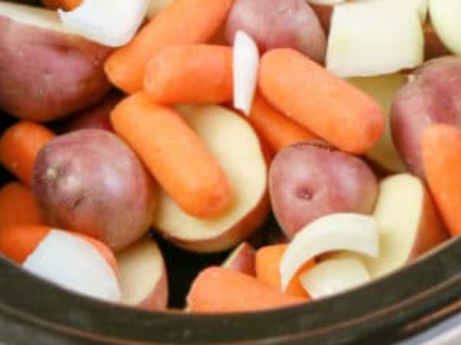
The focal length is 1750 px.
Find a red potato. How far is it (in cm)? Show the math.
Pixel: (237, 174)
Endpoints: (207, 252), (234, 111)
Size in the image = sqrt((234 - 207)^2 + (252 - 111)^2) = 144 px
True size ≈ 5.4 cm
Distance = focal length * true size / size in the image = 1750 * 5.4 / 144 = 65.6 cm
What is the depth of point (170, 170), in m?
0.641
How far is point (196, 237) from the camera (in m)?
0.647
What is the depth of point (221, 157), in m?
0.659
